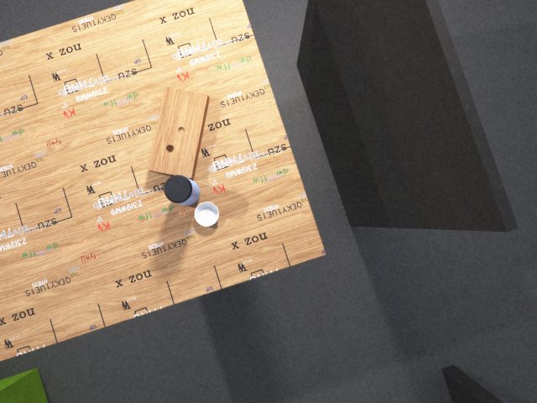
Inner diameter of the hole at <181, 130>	1.7 cm
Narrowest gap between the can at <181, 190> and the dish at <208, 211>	1.3 cm
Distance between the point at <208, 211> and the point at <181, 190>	13.5 cm
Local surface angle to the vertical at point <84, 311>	90 deg
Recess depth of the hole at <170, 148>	1.4 cm
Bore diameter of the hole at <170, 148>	2.0 cm
